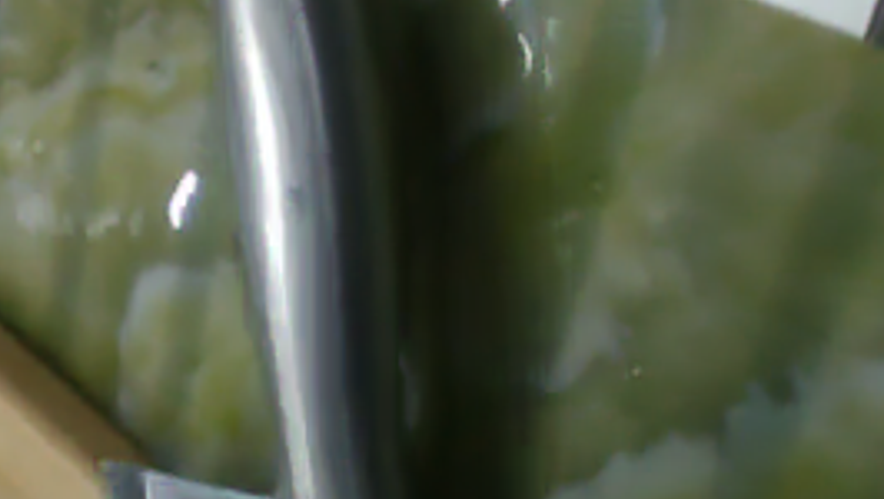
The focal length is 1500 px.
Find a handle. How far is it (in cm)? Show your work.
Location: (307, 128)
Endpoints: (242, 224), (390, 207)
Span in the image = √((390 - 242)² + (224 - 207)²) = 149 px
Actual span ≈ 2.2 cm
Depth = focal length · actual span / span in the image = 1500 · 2.2 / 149 = 22.1 cm
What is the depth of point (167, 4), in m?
0.294
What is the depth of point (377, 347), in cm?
21.8
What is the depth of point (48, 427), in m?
0.318
